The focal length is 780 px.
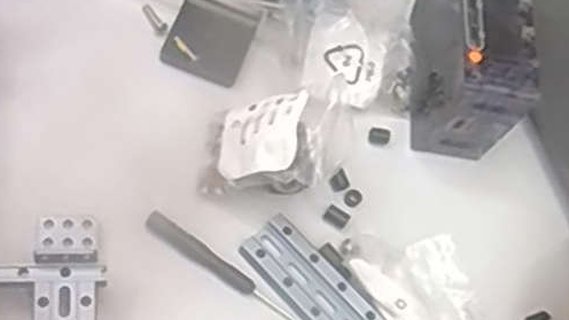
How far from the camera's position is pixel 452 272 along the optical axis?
0.34 m

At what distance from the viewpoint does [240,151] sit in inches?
12.72

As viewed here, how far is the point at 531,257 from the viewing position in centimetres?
36.7

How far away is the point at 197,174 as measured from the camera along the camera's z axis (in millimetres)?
343

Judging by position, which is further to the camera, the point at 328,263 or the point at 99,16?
the point at 99,16

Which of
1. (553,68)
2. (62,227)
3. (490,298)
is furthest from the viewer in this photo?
(553,68)

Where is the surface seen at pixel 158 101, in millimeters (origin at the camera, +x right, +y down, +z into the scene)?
(-58, -27, 357)

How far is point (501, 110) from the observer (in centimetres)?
34.0

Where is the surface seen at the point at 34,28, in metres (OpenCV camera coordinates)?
(-0.116, -0.062, 0.355)

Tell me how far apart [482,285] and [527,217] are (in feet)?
0.15

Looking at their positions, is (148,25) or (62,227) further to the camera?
(148,25)

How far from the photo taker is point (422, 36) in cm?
39.3

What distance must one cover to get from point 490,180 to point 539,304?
2.36 inches

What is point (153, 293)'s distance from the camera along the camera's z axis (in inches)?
12.31

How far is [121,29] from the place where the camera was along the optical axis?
36.6 centimetres

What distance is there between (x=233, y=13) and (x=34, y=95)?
0.10m

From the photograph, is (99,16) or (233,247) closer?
(233,247)

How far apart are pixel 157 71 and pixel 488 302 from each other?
0.579 ft

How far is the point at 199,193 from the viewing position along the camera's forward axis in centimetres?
34.0

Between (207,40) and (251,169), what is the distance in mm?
85

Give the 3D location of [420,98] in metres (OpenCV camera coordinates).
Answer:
(0.062, -0.029, 0.381)

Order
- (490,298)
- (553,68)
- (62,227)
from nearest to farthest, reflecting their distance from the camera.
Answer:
(62,227), (490,298), (553,68)

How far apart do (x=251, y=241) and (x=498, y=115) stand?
0.12 m
